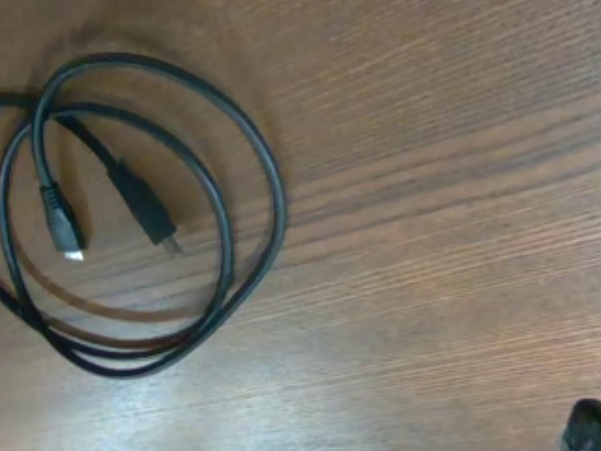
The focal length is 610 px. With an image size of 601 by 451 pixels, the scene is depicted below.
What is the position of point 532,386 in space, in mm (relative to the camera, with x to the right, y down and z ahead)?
(103, 72, 279)

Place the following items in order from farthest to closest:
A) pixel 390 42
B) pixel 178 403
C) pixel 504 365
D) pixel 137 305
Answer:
pixel 178 403 > pixel 137 305 > pixel 504 365 > pixel 390 42

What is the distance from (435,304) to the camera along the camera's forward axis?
0.899 feet

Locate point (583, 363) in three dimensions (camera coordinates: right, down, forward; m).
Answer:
(0.120, 0.059, 0.267)

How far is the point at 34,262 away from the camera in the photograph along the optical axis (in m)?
0.334

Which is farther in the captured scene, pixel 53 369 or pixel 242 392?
pixel 53 369

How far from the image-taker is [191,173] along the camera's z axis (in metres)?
0.279

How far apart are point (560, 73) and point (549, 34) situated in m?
0.015

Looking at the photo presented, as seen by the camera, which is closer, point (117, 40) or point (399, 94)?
point (399, 94)

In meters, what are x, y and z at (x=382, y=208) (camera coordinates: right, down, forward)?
(0.034, -0.007, 0.260)

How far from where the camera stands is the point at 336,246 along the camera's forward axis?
0.275 metres

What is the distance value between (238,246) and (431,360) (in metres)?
0.105

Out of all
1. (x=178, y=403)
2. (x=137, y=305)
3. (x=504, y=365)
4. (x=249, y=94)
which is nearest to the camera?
(x=249, y=94)

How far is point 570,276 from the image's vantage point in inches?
9.86

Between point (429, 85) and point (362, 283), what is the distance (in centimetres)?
9.5

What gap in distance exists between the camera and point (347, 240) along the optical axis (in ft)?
0.894

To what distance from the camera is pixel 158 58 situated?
0.258 metres

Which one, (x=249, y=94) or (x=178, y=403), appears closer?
(x=249, y=94)

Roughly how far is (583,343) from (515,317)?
29mm

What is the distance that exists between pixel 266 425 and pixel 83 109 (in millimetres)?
195

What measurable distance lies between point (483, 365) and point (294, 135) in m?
0.135

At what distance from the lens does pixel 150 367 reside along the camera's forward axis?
0.338 meters

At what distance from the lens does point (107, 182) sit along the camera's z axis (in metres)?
0.295
